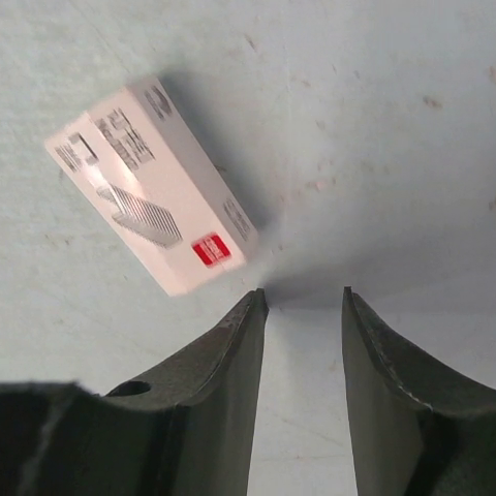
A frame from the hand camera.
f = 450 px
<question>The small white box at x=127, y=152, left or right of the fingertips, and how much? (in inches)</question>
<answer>1.6 inches left.</answer>
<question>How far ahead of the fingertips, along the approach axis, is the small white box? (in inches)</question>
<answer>About 0.2 inches.</answer>
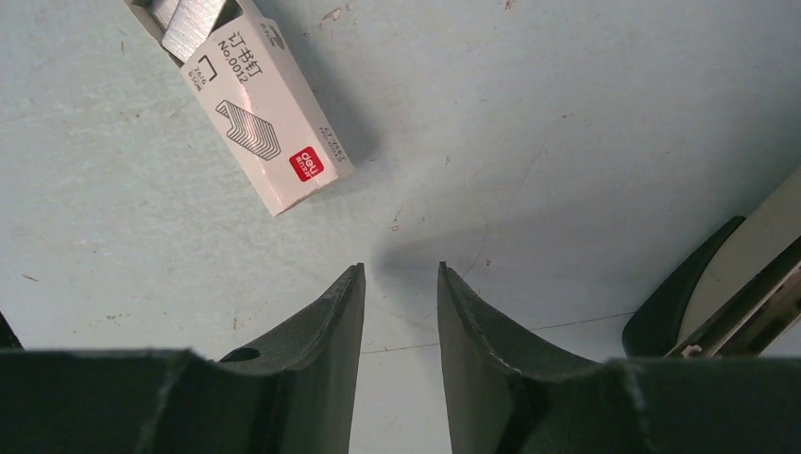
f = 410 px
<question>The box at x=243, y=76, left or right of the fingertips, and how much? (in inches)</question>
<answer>1.8 inches left.</answer>
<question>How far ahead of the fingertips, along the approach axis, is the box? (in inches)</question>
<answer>About 1.1 inches.</answer>
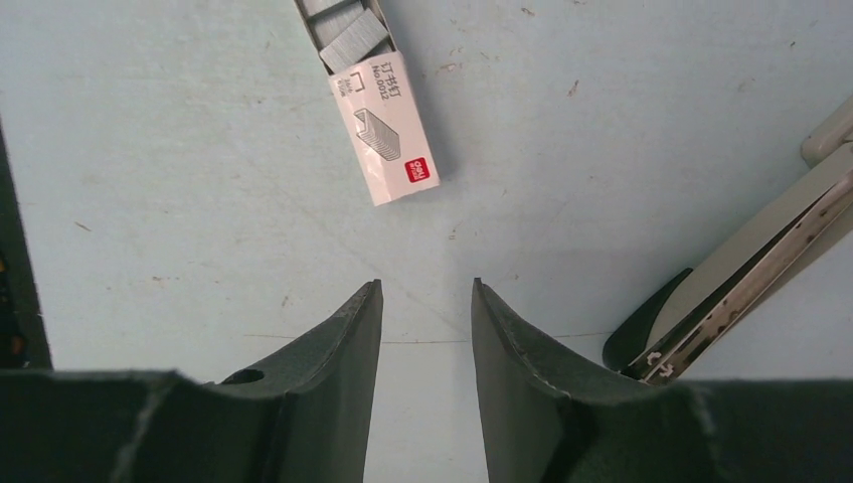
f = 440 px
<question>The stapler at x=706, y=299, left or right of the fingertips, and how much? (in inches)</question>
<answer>4.9 inches right.</answer>
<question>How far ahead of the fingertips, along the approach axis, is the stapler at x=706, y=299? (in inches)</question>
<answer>About 0.7 inches.</answer>
